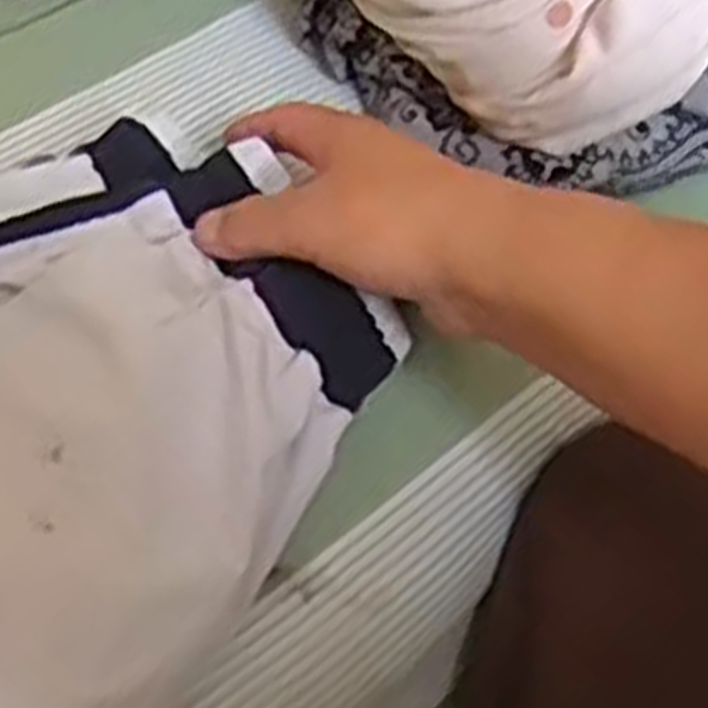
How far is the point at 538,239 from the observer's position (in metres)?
0.394

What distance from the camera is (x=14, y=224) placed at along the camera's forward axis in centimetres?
47.3

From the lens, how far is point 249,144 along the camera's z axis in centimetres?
48.6

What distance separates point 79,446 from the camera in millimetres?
419

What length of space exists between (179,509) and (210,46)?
235mm

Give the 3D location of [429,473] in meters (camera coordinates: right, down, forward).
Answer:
(0.027, 0.042, 0.484)

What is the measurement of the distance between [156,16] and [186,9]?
0.015 metres

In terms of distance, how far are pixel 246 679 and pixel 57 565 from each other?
8.8cm

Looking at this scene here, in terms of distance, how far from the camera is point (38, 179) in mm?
490

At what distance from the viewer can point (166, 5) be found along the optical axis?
0.613 m

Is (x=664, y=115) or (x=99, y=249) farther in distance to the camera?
(x=664, y=115)

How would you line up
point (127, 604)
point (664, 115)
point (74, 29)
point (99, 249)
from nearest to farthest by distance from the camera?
point (127, 604), point (99, 249), point (664, 115), point (74, 29)

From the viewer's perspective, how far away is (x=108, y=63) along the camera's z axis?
0.607 m

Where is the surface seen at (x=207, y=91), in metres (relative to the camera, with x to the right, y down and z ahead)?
(-0.061, -0.109, 0.557)

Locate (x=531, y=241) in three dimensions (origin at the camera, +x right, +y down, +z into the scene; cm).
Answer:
(5.2, -3.3, 39.4)

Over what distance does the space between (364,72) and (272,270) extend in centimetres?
14.3

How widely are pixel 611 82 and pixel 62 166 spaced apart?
20.2 centimetres

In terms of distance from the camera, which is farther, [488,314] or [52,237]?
[52,237]

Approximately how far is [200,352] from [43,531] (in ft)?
0.247

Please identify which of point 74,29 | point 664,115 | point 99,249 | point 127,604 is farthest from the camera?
point 74,29

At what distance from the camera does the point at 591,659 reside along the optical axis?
455mm

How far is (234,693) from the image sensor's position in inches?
17.88

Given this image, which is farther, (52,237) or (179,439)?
(52,237)
